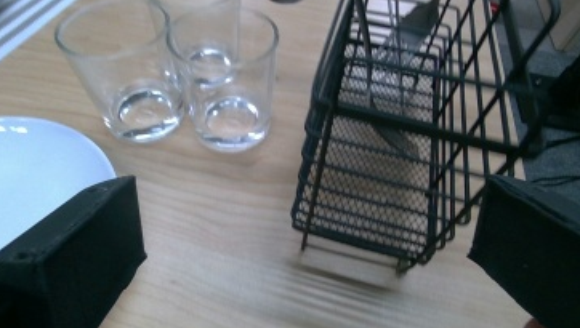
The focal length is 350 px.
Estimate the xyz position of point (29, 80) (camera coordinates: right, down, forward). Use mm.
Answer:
(-241, -77, 312)

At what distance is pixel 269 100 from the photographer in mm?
256

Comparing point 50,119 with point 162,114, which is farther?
point 50,119

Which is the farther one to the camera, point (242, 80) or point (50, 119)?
point (50, 119)

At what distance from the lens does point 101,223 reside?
0.222 feet

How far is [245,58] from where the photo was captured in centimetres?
28.3

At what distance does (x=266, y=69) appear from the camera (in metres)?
0.224

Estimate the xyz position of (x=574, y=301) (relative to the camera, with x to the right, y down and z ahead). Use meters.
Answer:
(0.051, 0.025, 0.064)

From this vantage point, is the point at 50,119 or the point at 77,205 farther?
the point at 50,119

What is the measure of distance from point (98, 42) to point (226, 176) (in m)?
0.137

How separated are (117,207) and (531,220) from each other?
85mm

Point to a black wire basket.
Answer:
[388, 135]

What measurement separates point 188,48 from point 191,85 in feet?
0.145

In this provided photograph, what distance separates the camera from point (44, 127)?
0.248m

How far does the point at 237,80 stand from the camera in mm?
215

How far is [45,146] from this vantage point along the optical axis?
9.67 inches

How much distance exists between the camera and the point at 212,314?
0.653ft

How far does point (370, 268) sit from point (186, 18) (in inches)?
8.16
